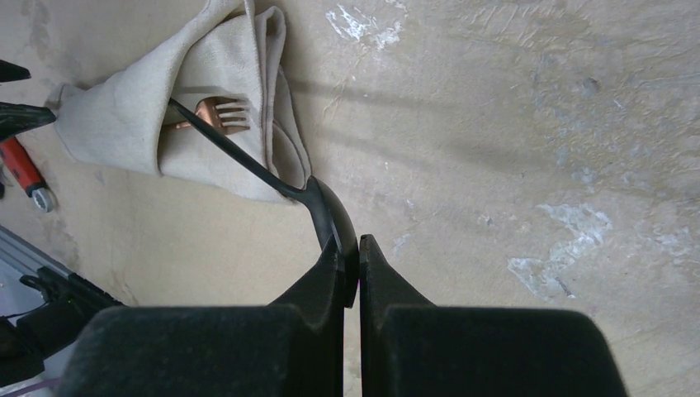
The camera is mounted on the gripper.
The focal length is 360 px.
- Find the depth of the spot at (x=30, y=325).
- Estimated at 44.0 cm.
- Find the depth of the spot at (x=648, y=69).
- Estimated at 14.5 cm.
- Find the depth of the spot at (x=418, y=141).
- Estimated at 20.1 cm.
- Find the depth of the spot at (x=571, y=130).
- Estimated at 16.5 cm.
